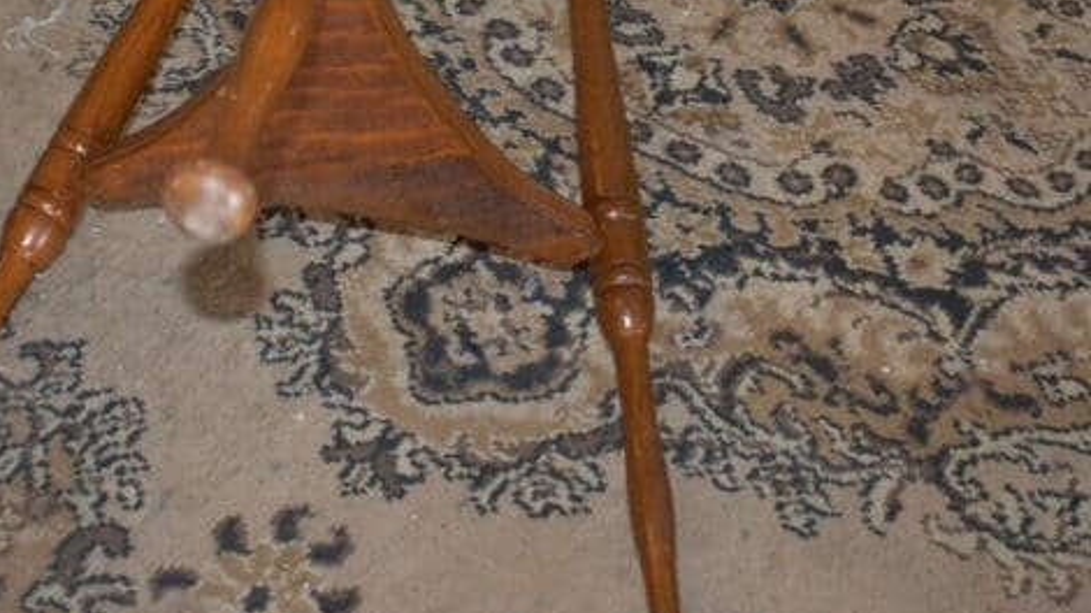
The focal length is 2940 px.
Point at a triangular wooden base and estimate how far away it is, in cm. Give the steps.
Pixel: (365, 140)
Endpoints: (100, 154), (593, 224)
Size in pixels = √((593 − 100)² + (224 − 154)²) = 498 px
Real size ≈ 25.0 cm
Distance = focal length × real size / size in pixels = 2940 × 25.0 / 498 = 147.6 cm
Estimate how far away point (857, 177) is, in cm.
171.5
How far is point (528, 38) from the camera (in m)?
1.80
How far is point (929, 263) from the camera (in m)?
1.67
